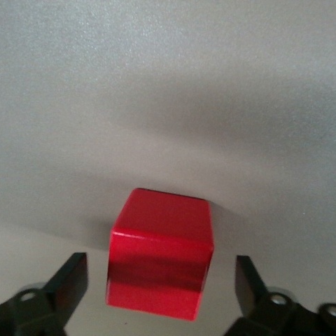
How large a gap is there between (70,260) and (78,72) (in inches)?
4.01

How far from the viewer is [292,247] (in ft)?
0.565

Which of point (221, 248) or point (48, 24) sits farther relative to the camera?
point (221, 248)

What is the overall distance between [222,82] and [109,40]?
0.064m

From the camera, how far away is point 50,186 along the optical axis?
178mm

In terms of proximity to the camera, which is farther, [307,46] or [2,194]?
[2,194]

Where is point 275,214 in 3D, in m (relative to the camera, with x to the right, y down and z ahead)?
(0.067, 0.029, 0.166)

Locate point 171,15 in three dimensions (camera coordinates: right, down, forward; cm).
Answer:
(0.2, -7.7, 13.7)

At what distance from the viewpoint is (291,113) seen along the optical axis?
0.146 m

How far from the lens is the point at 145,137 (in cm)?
16.0

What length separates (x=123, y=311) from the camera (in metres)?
0.206

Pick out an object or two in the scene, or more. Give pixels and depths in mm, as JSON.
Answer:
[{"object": "red block", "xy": [160, 253], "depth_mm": 126}]

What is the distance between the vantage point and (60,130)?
0.165 metres

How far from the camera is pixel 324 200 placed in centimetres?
16.0

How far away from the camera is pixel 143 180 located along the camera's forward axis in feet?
0.555

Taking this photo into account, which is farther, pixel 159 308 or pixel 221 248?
pixel 221 248

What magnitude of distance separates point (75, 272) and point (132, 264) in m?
0.032

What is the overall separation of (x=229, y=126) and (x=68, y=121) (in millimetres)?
94
